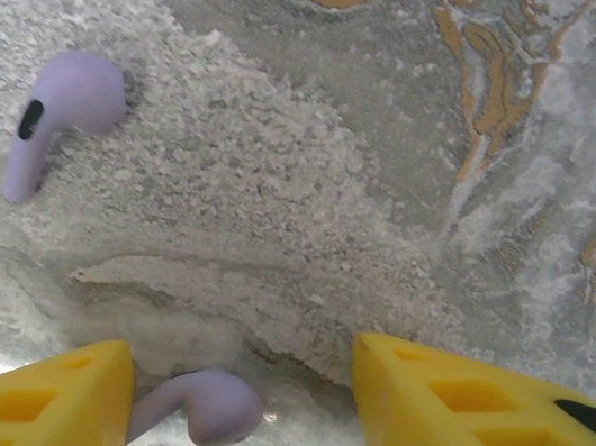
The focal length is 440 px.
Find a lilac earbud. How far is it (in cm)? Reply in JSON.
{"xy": [77, 92], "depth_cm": 7.7}
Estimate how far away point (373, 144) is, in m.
0.089
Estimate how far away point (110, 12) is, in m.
0.086
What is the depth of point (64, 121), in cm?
7.9
